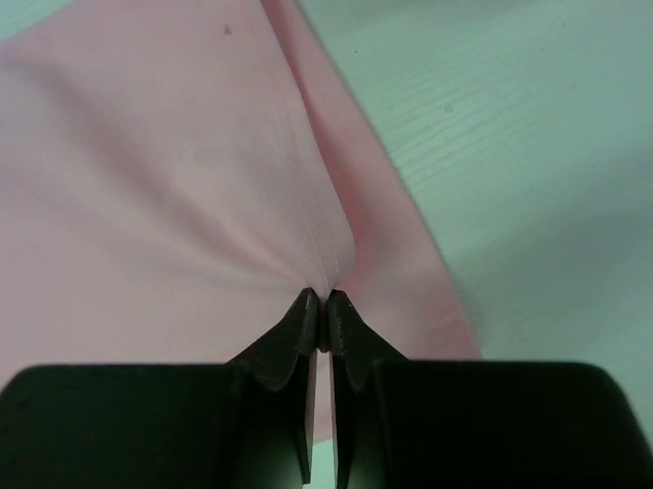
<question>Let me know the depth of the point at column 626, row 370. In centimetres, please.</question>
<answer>19.3 centimetres</answer>
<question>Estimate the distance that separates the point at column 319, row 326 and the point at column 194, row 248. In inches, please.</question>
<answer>4.5 inches</answer>
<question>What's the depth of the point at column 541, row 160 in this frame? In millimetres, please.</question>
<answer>184 millimetres</answer>
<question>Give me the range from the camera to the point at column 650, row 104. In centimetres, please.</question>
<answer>17.7 centimetres</answer>
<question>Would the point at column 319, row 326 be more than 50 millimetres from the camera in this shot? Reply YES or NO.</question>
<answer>YES</answer>
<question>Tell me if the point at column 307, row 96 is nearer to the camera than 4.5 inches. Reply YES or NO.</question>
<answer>NO</answer>
